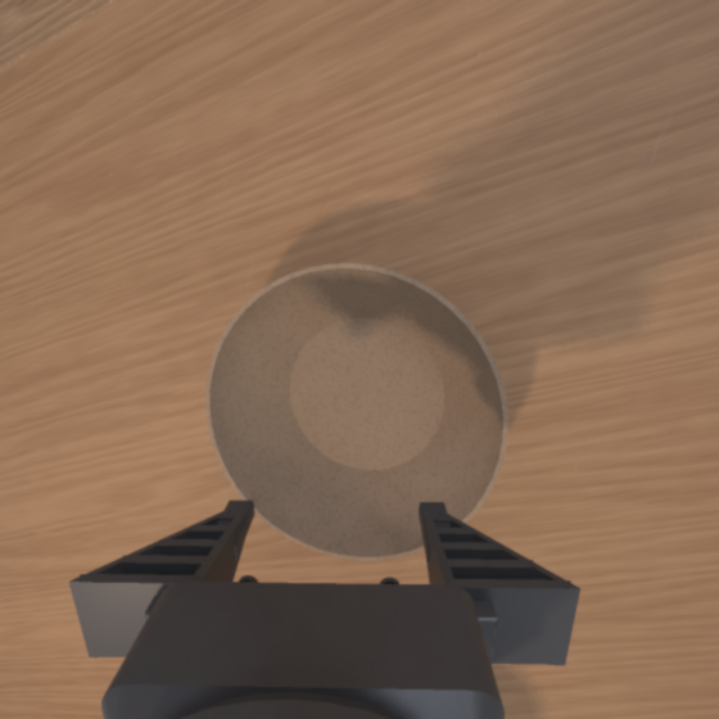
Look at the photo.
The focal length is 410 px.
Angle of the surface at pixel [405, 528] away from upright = 26°
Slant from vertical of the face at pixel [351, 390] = 90°
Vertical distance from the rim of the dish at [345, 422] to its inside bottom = 1.7in
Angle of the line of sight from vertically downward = 17°
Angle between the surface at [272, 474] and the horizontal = 59°
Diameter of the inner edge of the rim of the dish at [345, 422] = 5.6in
